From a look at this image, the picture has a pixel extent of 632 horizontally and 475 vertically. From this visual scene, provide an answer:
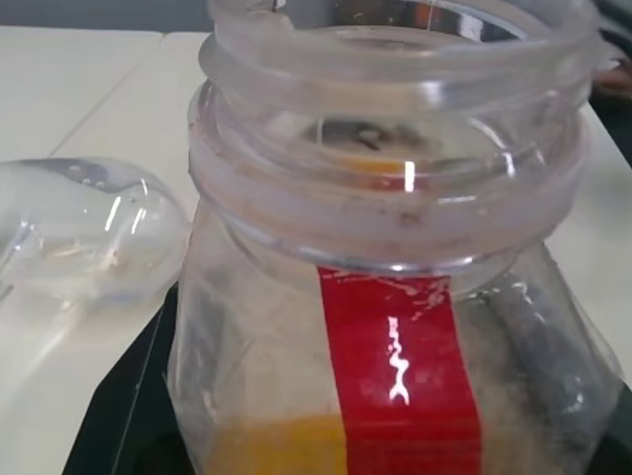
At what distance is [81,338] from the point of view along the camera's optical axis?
245mm

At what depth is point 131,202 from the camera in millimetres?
243

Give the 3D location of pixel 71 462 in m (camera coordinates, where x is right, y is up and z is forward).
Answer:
(-0.026, -0.024, 0.058)

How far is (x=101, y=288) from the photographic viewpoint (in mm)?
245

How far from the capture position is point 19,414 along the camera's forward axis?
0.216 m

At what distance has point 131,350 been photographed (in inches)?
2.75

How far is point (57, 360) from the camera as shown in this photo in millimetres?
235

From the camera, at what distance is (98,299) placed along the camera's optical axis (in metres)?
0.261

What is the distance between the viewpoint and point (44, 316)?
253 millimetres

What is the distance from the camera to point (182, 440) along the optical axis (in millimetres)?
62

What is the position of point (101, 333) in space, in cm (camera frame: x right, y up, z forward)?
(-9.6, -4.3, 24.6)
